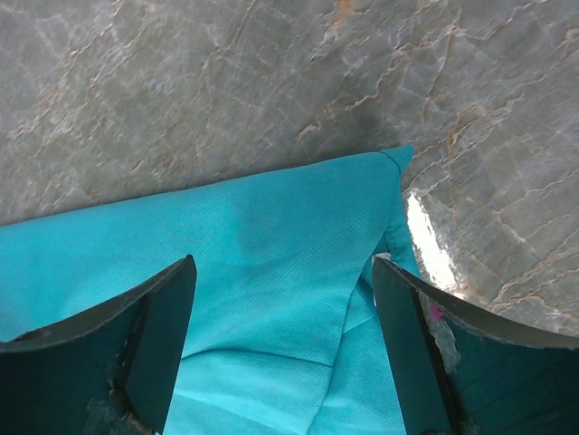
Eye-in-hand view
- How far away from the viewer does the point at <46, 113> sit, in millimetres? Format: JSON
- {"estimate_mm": 222}
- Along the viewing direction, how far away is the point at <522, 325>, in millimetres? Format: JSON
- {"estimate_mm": 79}
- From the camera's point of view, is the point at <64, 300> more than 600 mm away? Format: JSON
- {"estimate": false}
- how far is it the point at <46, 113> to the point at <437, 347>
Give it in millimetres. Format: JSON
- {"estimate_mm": 253}
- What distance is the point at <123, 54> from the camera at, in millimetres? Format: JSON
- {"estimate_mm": 206}
